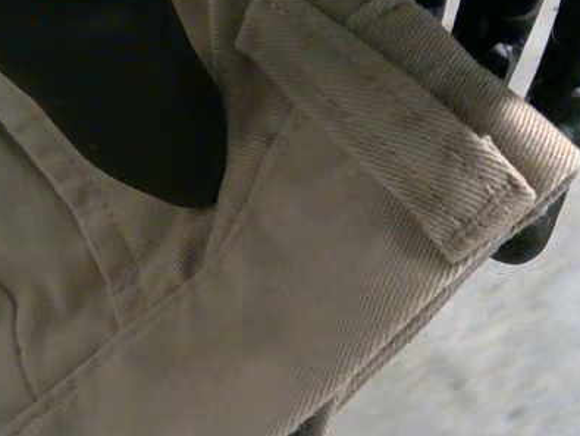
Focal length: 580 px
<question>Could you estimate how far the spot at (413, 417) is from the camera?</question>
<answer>It's 0.528 m away.</answer>
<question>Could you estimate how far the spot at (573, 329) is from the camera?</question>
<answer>It's 0.566 m away.</answer>
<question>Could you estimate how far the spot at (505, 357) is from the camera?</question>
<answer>It's 0.552 m away.</answer>
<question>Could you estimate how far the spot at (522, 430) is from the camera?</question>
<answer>It's 0.529 m away.</answer>
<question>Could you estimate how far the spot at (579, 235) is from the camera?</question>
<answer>It's 0.601 m away.</answer>
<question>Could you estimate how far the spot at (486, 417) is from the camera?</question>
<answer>It's 0.531 m away.</answer>
